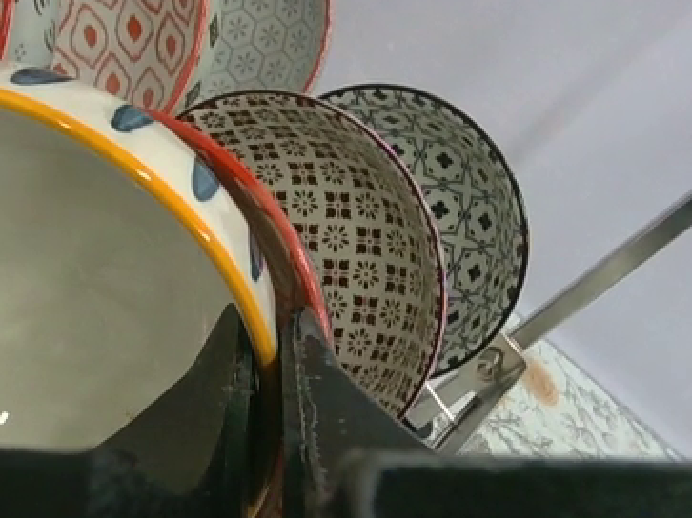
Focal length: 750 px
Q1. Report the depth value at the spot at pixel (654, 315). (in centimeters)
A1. 56.6 cm

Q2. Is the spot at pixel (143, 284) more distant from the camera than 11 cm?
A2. yep

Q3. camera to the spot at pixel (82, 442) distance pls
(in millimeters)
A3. 165 mm

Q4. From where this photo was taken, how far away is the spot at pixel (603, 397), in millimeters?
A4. 556 mm

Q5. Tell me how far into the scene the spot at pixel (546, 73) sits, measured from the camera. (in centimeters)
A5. 50.1 cm

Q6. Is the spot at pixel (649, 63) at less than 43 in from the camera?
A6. yep

